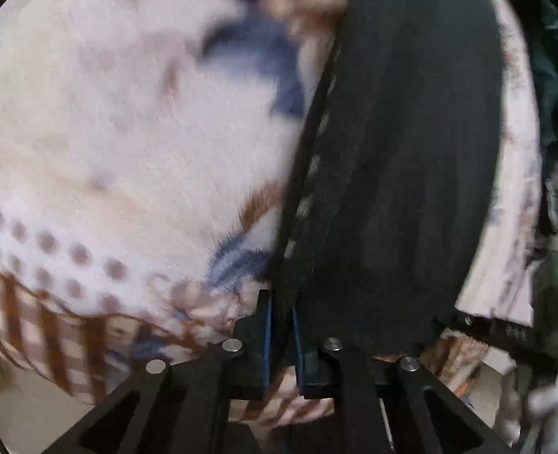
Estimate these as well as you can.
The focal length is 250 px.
Can you tell how far point (277,106) is from the camera? No need to be exact. Reply in plain English.
About 99 millimeters.
Depth estimate for point (399,52), please. No need to be exact. Reply in plain English.
111 millimeters or so.
Given point (402,153) and point (280,131), return the one farther from the camera. Reply in plain English.
That's point (402,153).
Measure point (399,52) to point (307,260), straight line. No need to be exact. Reply in plain English.
Approximately 139 millimeters.
